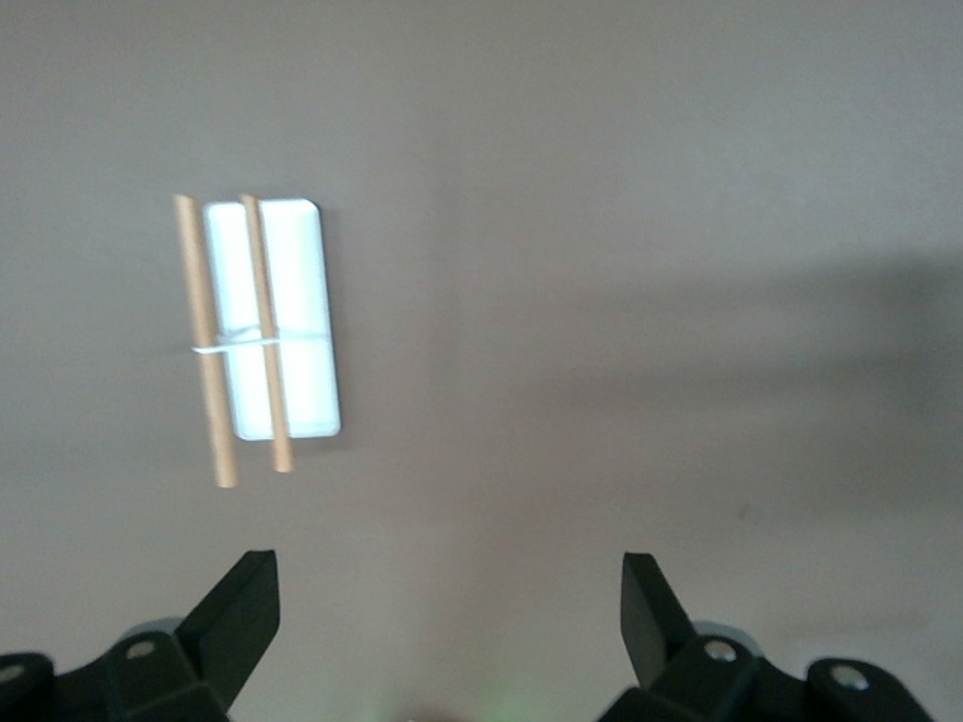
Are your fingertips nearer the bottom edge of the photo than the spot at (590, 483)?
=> yes
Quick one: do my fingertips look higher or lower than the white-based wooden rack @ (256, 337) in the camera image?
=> lower
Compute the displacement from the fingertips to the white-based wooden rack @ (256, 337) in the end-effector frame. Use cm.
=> 18.9 cm left, 5.8 cm up, 34.6 cm forward
